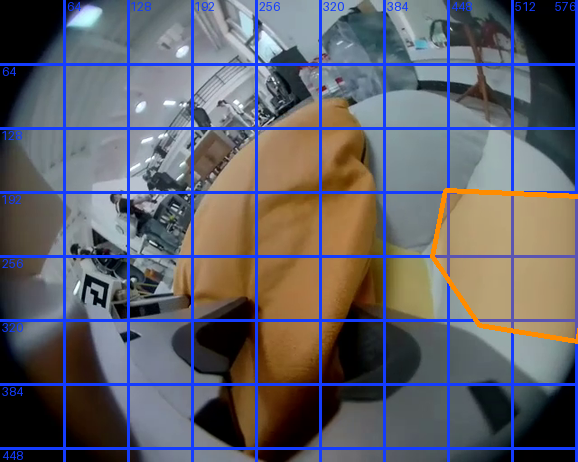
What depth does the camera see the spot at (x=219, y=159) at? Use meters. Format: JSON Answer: {"answer_m": 1.54}
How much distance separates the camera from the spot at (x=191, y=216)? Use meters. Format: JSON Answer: {"answer_m": 2.23}
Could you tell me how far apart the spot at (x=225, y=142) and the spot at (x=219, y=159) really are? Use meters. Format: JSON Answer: {"answer_m": 0.24}
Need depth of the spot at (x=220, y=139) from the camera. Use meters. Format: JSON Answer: {"answer_m": 1.39}
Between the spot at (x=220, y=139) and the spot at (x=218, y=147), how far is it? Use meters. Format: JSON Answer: {"answer_m": 0.11}
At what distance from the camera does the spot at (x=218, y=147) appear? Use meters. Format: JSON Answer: {"answer_m": 1.45}
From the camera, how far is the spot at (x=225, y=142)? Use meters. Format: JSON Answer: {"answer_m": 1.43}
